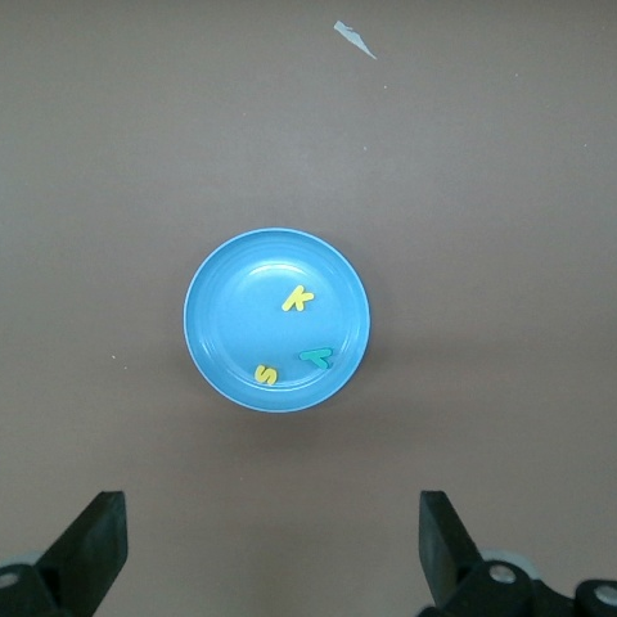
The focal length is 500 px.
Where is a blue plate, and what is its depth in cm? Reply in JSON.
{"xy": [278, 314], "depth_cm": 54.5}
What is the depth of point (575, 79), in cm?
50.9
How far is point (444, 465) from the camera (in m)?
0.57
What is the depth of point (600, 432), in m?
0.56
